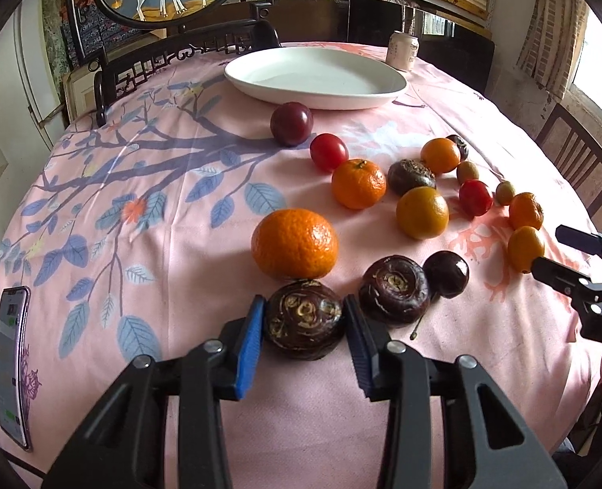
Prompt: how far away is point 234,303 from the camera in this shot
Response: 0.131 m.

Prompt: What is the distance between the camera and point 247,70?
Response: 0.297 m.

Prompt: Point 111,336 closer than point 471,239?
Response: Yes.

